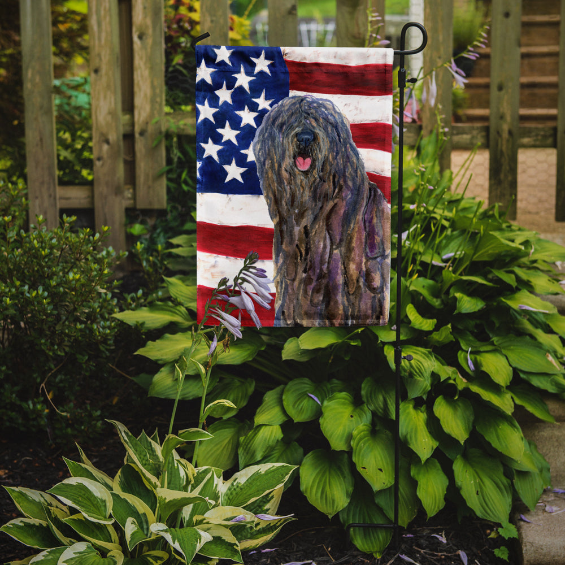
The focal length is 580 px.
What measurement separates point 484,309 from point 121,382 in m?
1.62

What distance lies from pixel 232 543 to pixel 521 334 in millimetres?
1497

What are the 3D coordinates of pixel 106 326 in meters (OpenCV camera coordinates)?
(-0.72, 0.18, 2.38)

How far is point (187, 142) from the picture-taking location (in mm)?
3496

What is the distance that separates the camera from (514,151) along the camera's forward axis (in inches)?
137

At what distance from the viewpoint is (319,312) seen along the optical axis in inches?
77.6

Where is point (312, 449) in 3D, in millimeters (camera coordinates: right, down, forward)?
(123, 692, 2393)

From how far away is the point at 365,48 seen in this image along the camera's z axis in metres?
1.84

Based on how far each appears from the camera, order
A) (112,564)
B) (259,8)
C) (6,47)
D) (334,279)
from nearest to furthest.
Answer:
(112,564), (334,279), (6,47), (259,8)

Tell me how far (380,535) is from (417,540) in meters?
0.16

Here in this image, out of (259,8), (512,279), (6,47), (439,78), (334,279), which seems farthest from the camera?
(259,8)

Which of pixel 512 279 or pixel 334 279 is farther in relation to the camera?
pixel 512 279

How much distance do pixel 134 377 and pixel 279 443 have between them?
0.84 meters

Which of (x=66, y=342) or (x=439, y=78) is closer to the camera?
(x=66, y=342)

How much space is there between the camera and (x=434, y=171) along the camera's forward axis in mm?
2842

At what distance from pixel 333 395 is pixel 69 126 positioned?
2729mm

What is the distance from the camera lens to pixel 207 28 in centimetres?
324

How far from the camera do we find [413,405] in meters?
2.08

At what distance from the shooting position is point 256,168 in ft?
6.35

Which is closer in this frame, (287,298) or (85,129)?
(287,298)

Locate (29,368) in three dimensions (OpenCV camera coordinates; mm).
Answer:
(-1066, 363, 2434)

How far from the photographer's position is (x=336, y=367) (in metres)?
2.29

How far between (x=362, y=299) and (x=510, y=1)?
2457mm
